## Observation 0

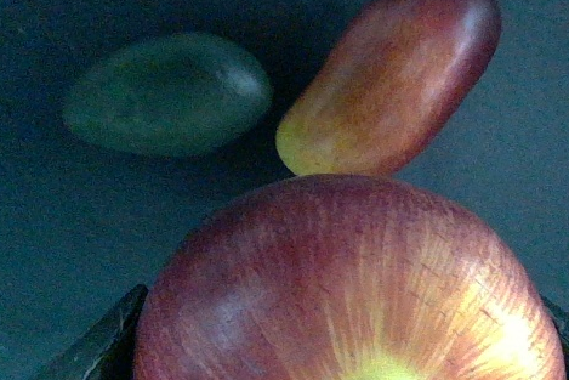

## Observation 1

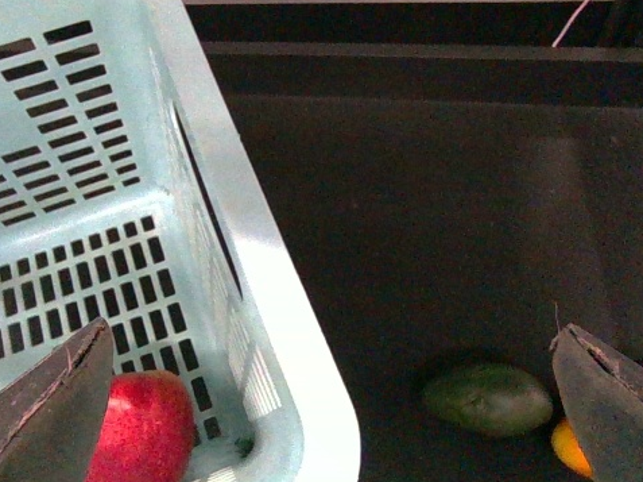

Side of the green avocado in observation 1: right.
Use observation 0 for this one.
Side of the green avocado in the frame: left.
